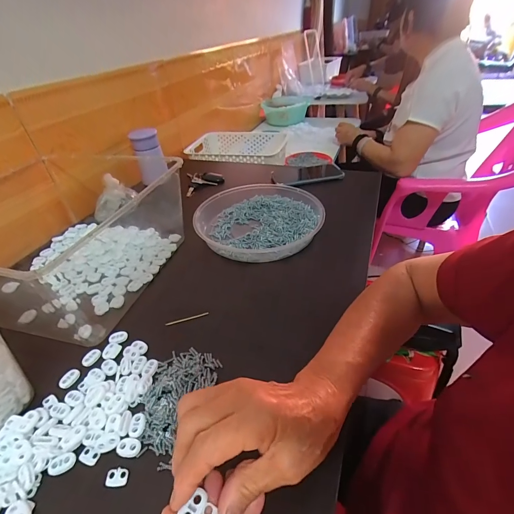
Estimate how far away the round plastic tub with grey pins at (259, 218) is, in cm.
54.9
